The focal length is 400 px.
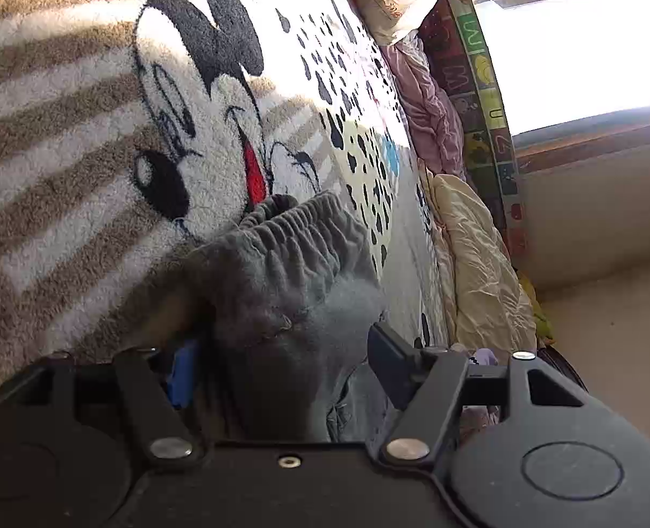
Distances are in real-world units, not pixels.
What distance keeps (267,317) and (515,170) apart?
1837mm

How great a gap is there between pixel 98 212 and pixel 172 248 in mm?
35

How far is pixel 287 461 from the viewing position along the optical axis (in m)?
0.061

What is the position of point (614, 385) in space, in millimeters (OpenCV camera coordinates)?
(1266, 542, 1344)

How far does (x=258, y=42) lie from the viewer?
0.252 metres

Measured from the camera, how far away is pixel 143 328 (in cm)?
12.1

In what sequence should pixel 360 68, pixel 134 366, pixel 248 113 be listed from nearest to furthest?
1. pixel 134 366
2. pixel 248 113
3. pixel 360 68

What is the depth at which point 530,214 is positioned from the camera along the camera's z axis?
1803 millimetres

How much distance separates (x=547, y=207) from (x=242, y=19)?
1926mm

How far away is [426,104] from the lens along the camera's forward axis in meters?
1.240

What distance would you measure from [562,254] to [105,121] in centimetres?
222.2

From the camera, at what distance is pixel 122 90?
0.125 meters

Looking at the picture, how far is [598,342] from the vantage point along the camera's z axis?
157.1cm

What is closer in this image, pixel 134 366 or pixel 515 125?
pixel 134 366

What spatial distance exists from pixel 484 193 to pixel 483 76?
55.2 centimetres

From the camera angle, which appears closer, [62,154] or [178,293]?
[62,154]

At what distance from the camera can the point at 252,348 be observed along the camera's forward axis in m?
0.134

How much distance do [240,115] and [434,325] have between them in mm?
670

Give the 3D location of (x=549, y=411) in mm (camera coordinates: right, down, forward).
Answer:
(46, 30, 68)

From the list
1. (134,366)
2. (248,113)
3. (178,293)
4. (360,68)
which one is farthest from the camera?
(360,68)

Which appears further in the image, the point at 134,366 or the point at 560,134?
the point at 560,134

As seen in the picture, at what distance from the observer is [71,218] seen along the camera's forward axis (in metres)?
0.100

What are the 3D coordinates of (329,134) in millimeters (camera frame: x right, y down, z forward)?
(5, -120, 359)
